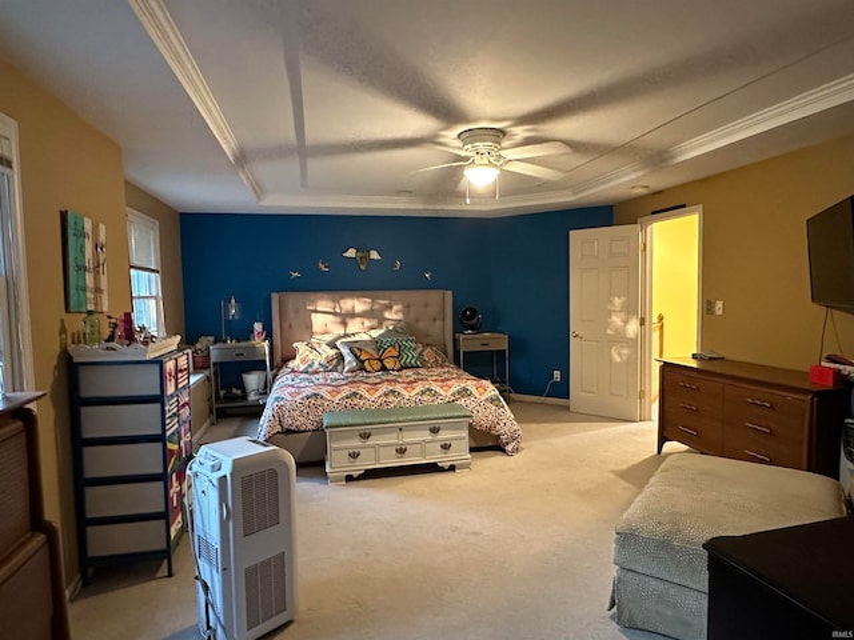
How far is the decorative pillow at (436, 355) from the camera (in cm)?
550.4
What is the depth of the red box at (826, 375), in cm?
292.6
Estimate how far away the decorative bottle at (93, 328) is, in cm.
246.0
